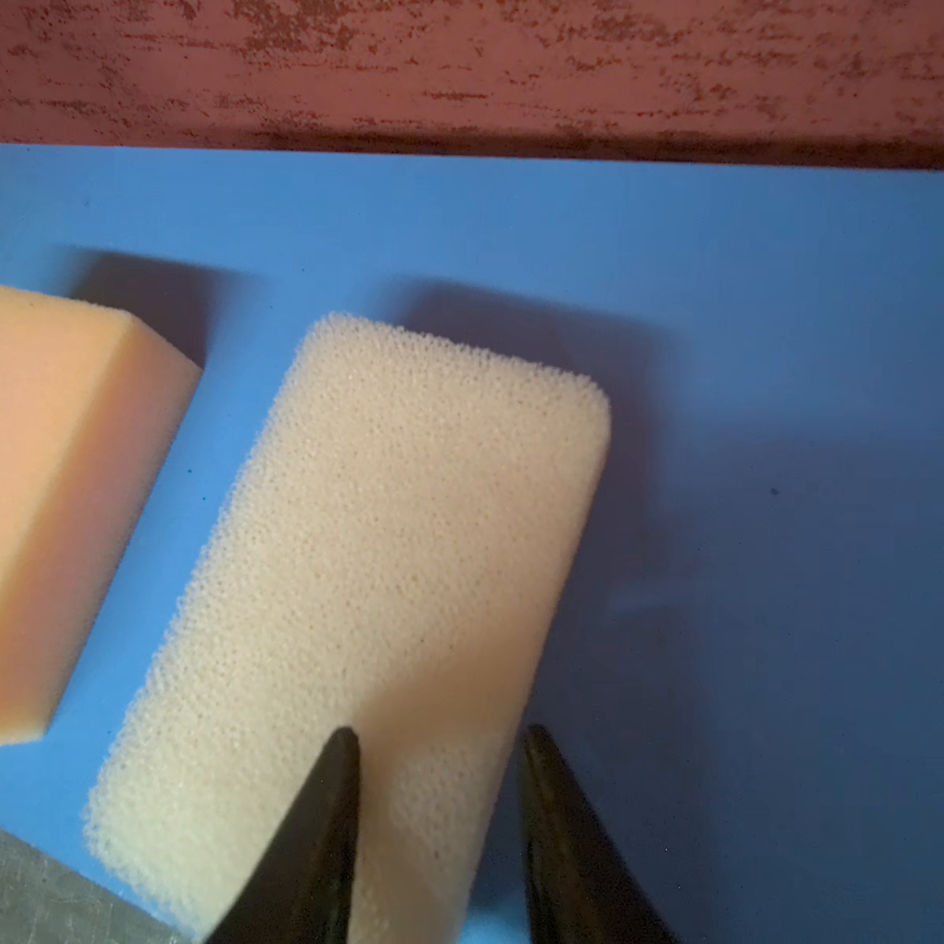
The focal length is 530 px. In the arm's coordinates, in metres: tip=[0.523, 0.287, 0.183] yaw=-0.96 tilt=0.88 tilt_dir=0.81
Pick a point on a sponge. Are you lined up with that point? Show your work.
Sponge: pixel (370, 601)
Where the gripper would land if lowered straight down: (425, 762)
Error right in the picture: about -0.008 m
Error up in the picture: about 0.025 m
Picture right, in the arm's axes = (cos(yaw), sin(yaw)) = (cos(-0.96), sin(-0.96)) = (0.574, -0.819)
Picture up, in the arm's axes = (-sin(yaw), cos(yaw)) = (0.819, 0.574)
Move = error right * picture right + error up * picture up = -0.008 * (0.574, -0.819) + 0.025 * (0.819, 0.574) = (0.016, 0.021) m
New position = tip + move = (0.523, 0.287) + (0.016, 0.021) = (0.539, 0.308) m
Distance to move = sqrt(0.016^2 + 0.021^2) = 0.026 m
Lined up (within 0.02 m)? 0.026 >= 0.02, so no
